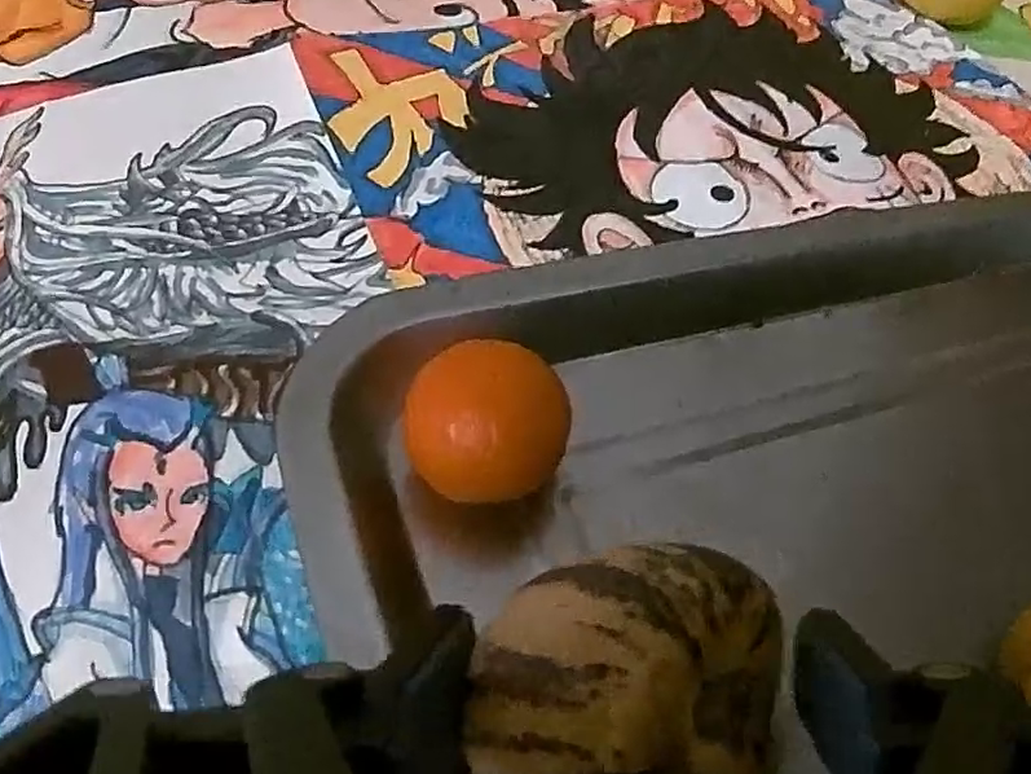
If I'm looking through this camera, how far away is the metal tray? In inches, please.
Roughly 9.1 inches.

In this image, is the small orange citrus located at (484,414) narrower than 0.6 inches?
no

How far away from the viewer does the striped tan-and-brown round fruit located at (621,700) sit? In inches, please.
Close to 4.8 inches.

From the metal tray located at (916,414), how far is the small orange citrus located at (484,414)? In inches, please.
Looks like 4.3 inches.

